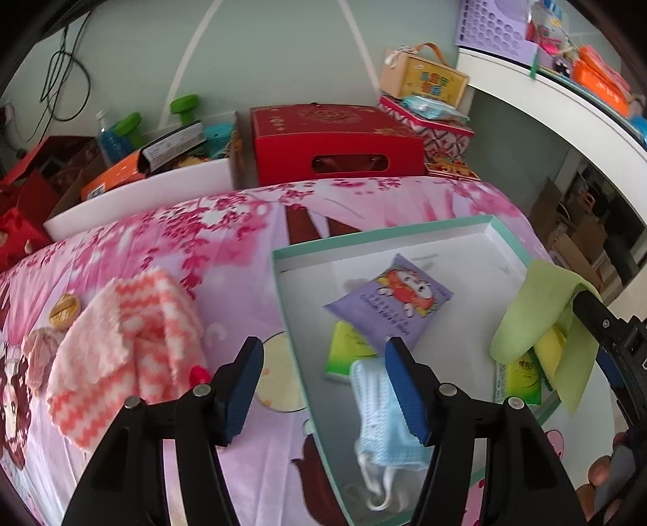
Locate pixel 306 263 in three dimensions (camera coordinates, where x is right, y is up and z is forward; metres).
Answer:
(-0.015, 0.014, 0.236)

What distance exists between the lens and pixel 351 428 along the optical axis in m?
0.153

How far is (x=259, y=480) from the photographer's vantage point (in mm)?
124

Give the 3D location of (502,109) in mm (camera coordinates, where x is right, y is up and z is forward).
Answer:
(692, 649, 596)

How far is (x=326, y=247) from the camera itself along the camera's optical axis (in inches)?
9.09

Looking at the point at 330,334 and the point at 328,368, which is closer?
the point at 328,368

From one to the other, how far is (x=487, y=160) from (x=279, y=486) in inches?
46.08

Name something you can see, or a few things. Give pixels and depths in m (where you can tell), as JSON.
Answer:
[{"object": "purple snack packet", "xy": [388, 302]}, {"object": "coral zigzag towel", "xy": [134, 344], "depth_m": 0.132}, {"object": "blue face mask", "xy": [384, 409], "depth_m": 0.126}, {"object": "pink floral sheet", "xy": [227, 231], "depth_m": 0.266}, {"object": "red gift box", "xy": [336, 146], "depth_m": 0.387}, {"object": "teal-rimmed tray", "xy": [283, 291]}]

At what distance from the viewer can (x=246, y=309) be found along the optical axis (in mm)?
210

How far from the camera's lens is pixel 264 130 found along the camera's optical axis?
1.202ft

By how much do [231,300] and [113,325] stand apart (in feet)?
0.360

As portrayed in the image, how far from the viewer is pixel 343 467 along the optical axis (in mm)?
133

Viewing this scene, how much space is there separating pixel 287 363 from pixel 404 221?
0.702 ft

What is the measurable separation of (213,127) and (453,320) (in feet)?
1.913

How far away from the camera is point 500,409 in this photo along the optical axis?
2.43 inches

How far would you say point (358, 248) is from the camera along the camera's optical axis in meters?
0.243

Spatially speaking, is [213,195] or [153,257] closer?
[153,257]

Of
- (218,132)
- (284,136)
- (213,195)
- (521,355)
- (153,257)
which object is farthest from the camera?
(218,132)
